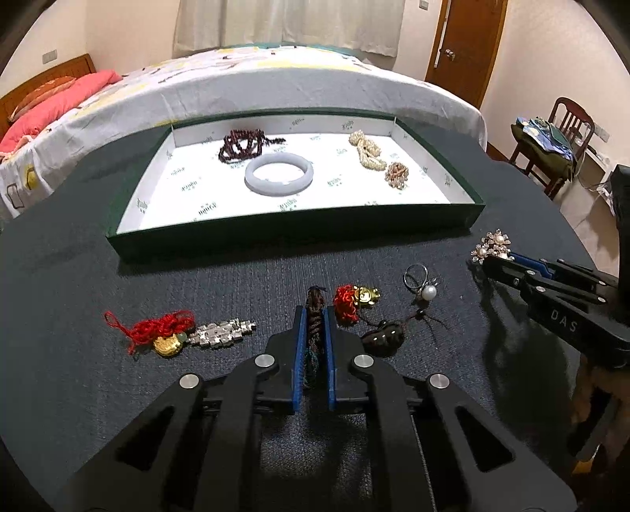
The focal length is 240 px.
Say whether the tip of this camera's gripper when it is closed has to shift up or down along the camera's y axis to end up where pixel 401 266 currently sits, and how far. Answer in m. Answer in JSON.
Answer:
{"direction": "up", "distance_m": 0.026}

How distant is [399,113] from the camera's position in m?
0.474

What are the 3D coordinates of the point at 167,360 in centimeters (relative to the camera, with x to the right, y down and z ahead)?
(-8.9, 6.4, 11.7)

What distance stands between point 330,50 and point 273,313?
1.886 meters

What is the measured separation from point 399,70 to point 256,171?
2086mm

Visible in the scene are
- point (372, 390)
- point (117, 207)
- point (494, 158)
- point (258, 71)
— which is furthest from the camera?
point (494, 158)

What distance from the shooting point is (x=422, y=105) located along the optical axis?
1.528 feet

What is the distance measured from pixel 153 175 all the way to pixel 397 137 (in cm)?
32.9

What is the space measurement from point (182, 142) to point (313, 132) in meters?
0.185

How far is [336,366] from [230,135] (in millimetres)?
298

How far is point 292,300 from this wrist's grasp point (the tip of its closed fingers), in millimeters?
27

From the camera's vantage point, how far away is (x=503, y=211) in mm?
256

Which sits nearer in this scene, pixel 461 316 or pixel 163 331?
pixel 163 331

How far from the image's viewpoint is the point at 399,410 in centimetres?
5.2

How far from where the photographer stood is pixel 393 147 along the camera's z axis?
311mm

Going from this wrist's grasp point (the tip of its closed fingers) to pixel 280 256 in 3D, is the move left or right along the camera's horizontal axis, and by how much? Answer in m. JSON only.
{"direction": "left", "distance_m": 0.025}

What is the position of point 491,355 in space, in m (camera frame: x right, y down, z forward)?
(0.129, 0.075, 0.132)

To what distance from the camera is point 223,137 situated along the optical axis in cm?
28.3

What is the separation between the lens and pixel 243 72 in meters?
0.377

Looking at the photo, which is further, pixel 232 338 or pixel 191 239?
pixel 191 239

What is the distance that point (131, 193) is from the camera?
166 millimetres

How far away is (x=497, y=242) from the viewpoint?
16.7cm

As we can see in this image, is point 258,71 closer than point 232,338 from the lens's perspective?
No

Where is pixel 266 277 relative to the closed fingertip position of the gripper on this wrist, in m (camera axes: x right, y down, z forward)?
(-0.033, -0.019, 0.031)

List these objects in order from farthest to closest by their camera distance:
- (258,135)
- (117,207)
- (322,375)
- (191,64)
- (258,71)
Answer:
(191,64)
(258,71)
(258,135)
(117,207)
(322,375)

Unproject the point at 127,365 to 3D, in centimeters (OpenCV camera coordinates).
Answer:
(-11.9, 7.1, 10.7)

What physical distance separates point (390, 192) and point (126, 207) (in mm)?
252
